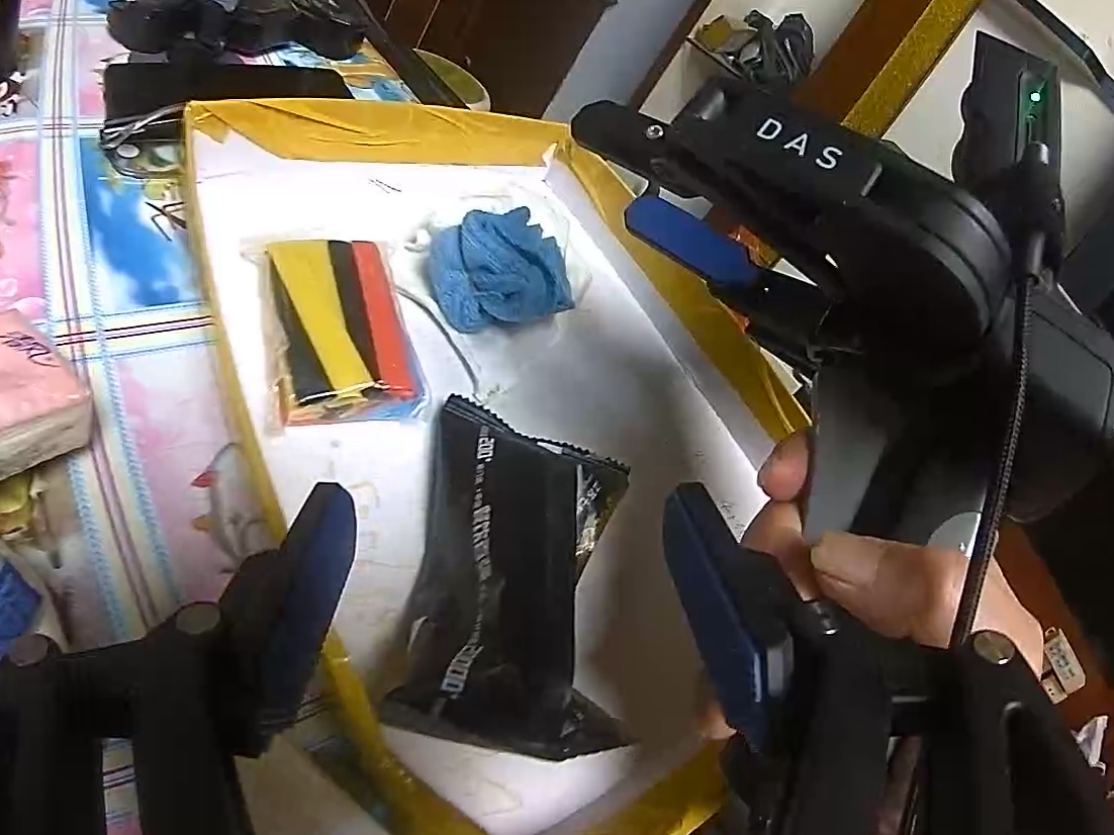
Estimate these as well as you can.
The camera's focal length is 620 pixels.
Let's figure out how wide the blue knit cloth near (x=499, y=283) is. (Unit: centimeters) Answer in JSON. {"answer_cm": 5.8}
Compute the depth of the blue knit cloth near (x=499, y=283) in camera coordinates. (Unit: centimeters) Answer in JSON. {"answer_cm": 24.7}
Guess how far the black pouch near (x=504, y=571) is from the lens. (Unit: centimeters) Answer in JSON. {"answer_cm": 16.4}
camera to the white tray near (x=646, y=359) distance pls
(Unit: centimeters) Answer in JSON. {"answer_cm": 31.5}
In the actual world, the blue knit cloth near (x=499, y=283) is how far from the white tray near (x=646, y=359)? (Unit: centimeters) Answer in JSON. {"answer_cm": 10.6}
